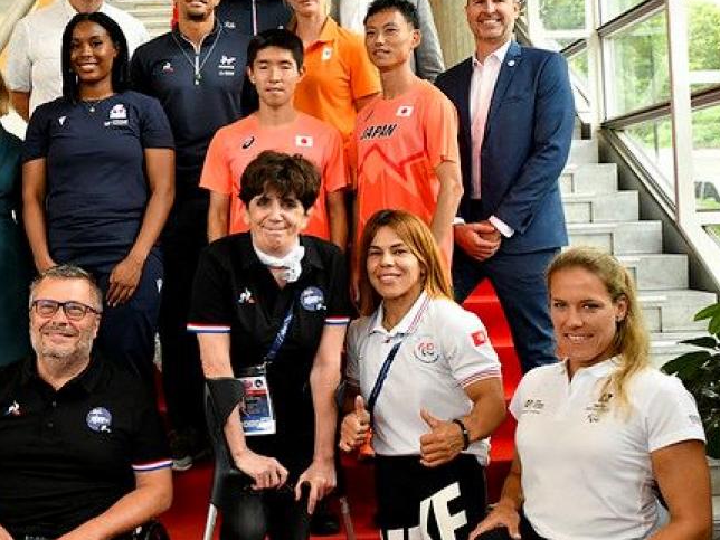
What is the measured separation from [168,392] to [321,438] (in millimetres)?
963

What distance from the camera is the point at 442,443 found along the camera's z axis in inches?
99.1

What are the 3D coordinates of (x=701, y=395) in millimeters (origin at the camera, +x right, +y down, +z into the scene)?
(817, 299, 2728)

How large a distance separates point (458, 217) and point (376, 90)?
20.2 inches

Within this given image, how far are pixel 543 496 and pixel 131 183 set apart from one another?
5.21 feet

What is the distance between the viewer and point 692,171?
15.6 ft

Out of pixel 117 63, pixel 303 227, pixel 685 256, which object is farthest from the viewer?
pixel 685 256

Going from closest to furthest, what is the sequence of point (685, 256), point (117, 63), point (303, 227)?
point (303, 227)
point (117, 63)
point (685, 256)

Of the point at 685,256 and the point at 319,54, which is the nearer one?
the point at 319,54

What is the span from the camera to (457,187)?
126 inches

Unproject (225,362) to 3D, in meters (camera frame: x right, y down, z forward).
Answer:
(-0.34, 0.23, 2.74)

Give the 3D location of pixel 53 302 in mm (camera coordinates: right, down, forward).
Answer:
(-716, 77, 2499)

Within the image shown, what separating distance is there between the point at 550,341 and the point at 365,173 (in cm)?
76

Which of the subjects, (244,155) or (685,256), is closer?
(244,155)

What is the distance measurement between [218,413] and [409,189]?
3.05 ft

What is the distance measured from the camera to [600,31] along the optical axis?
731 centimetres

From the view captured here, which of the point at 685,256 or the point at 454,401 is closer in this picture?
the point at 454,401

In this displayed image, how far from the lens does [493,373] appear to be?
2607 millimetres

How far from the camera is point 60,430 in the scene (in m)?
2.53

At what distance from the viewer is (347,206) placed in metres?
3.38

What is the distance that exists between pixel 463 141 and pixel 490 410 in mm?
1302

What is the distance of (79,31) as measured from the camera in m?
3.30

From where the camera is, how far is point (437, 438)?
252cm
